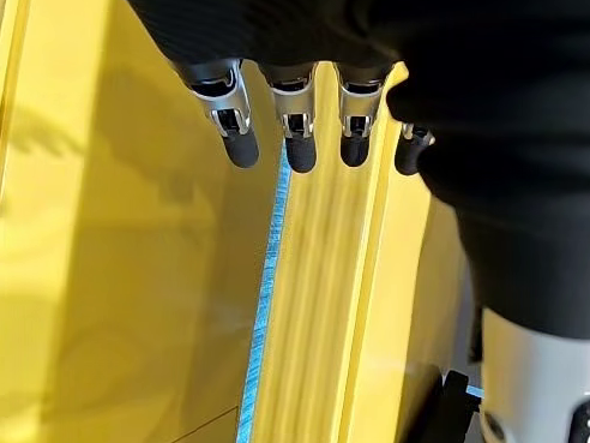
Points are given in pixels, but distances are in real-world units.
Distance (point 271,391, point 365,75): 12.9 centimetres.
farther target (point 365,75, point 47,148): Point 47,148.
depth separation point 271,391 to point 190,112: 29.7 centimetres.
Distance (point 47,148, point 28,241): 7.8 centimetres.
